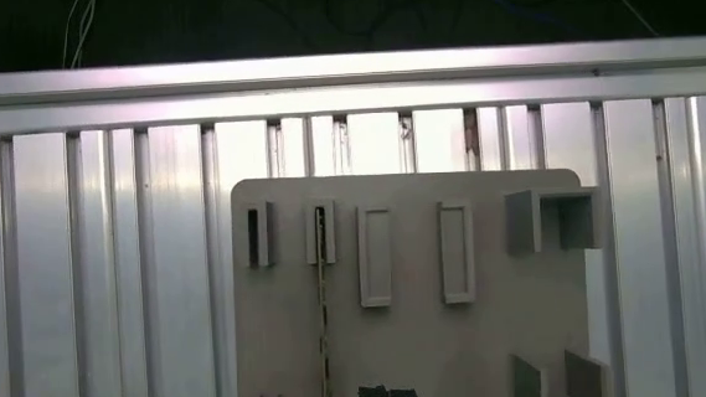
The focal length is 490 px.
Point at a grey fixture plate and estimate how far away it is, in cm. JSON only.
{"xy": [437, 310], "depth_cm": 28.7}
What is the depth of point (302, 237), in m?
0.286
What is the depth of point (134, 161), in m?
0.295
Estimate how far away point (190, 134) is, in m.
0.295
